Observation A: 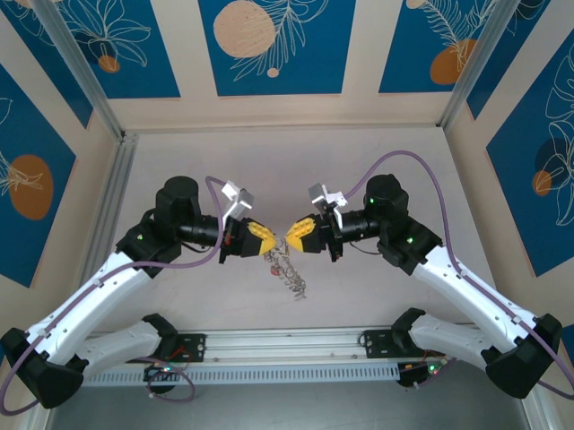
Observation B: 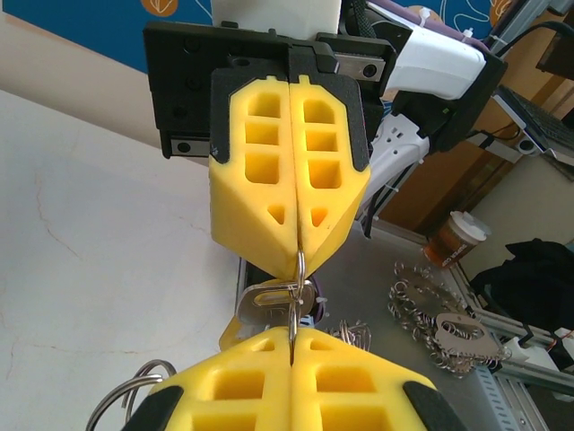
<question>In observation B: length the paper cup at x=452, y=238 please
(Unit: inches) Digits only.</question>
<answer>5.6</answer>
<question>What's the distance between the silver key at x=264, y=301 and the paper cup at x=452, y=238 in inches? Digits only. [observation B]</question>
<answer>32.0</answer>
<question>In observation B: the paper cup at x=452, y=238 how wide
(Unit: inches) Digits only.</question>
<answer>3.2</answer>
